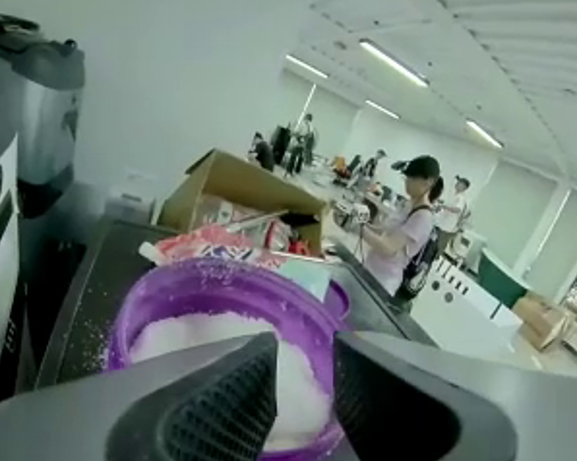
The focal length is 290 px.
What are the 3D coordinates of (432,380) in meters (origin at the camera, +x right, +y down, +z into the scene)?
(0.039, 0.042, 0.072)

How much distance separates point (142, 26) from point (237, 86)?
0.520 m

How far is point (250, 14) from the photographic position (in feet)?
3.738

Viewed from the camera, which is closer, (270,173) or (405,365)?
(405,365)

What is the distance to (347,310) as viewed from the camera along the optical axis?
0.563 meters

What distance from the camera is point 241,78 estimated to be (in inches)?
51.39

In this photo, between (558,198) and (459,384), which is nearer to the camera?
(459,384)

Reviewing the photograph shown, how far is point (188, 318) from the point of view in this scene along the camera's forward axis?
25.4cm

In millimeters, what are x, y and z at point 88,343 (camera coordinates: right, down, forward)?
(-221, 131, 287)

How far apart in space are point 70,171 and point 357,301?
44.84 inches

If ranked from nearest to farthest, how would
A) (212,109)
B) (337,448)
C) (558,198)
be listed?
1. (337,448)
2. (212,109)
3. (558,198)

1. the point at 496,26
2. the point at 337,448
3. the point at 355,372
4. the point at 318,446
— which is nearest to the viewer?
the point at 355,372

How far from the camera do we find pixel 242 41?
1203mm

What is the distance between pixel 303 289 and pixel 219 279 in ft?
0.246

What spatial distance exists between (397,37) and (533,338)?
450.4 cm

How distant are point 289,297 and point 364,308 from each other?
15.53 inches

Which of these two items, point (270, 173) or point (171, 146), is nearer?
point (270, 173)

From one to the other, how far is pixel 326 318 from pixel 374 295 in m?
0.466

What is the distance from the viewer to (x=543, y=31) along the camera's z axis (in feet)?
4.921

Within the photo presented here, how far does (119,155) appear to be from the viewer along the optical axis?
4.089ft

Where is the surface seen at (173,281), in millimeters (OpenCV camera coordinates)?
(-92, 42, 229)

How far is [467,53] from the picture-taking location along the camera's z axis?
2.468 m

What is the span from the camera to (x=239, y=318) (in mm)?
274
